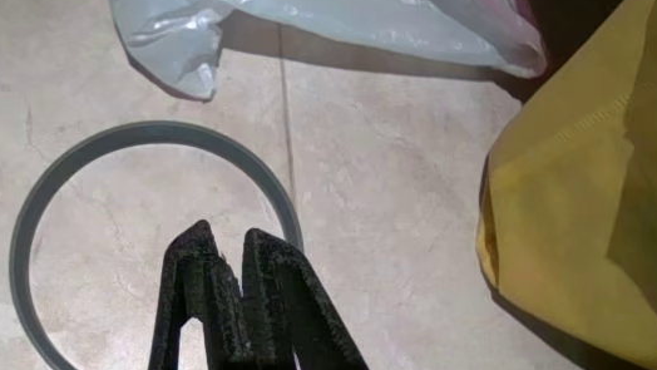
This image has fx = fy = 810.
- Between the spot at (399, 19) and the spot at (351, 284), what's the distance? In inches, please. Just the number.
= 9.0
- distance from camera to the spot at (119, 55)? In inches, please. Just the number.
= 28.7
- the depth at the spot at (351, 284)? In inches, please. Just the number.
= 27.1
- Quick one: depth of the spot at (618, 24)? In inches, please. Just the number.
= 21.8
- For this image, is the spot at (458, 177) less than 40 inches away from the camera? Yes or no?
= Yes.
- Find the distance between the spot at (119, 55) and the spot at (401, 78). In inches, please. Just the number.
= 10.1
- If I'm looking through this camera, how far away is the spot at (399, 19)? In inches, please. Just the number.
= 28.6
